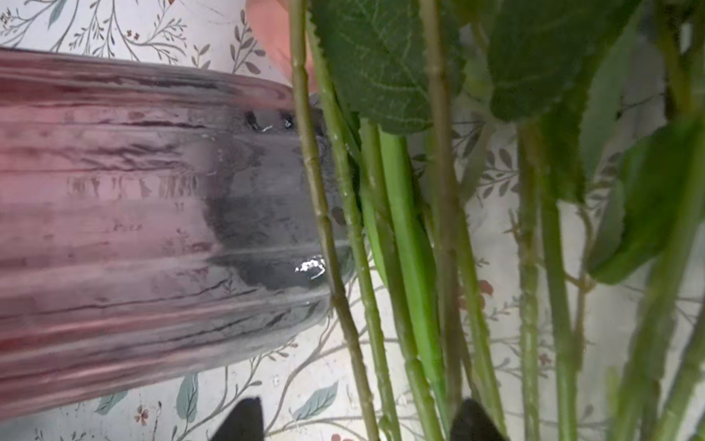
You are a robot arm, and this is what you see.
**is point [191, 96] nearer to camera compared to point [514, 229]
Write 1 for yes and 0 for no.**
1

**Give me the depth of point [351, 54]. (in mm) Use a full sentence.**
The distance between the camera and point [351, 54] comes out to 99 millimetres.

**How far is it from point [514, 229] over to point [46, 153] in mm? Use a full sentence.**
The real-world distance between point [514, 229] and point [46, 153] is approximately 142 millimetres.

